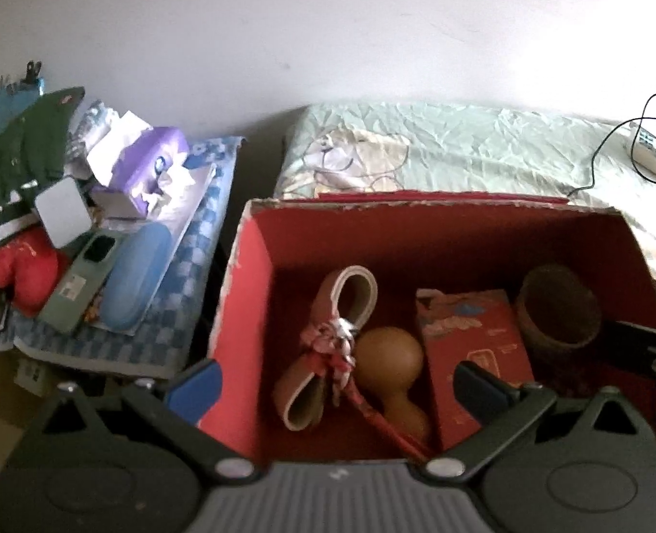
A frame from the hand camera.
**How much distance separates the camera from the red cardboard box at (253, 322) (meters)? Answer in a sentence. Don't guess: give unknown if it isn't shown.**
The camera is 0.259 m from the red cardboard box at (253, 322).

